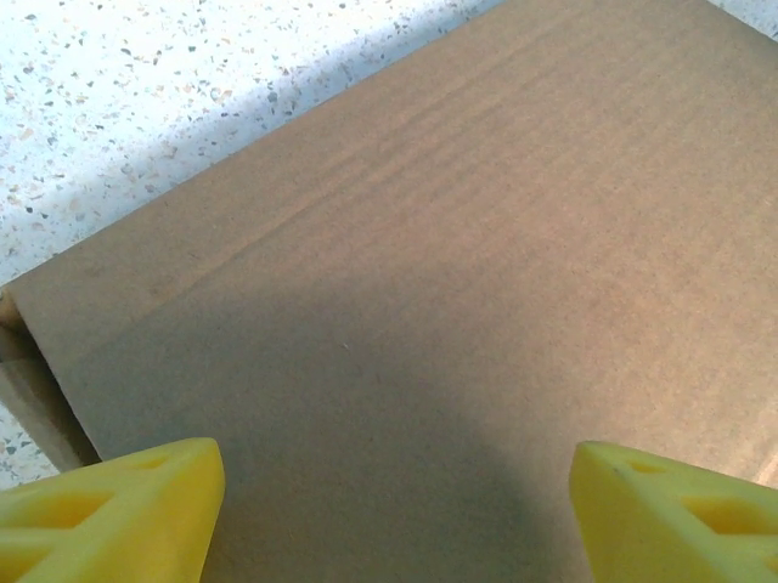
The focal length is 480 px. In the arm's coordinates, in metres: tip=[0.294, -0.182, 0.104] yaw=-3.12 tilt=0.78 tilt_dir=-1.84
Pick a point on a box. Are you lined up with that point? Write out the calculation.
Box: pixel (499, 260)
Going straight down, the gripper lands at: (375, 458)
Offset right in the picture ≈ 0.036 m
Offset up in the picture ≈ 0.053 m
Picture right, in the arm's axes = (cos(yaw), sin(yaw)) = (cos(-3.12), sin(-3.12)) = (-1.000, -0.022)
Picture up, in the arm's axes = (-sin(yaw), cos(yaw)) = (0.022, -1.000)
Move = offset right × picture right + offset up × picture up = 0.036 × (-1.000, -0.022) + 0.053 × (0.022, -1.000) = (-0.035, -0.054) m
Goal = tip + move = (0.294, -0.182) + (-0.035, -0.054) = (0.259, -0.236) m
Distance to move = √((-0.035)² + (-0.054)²) = 0.064 m
Lined up (within 0.02 m)? 0.064 ≥ 0.02, so no
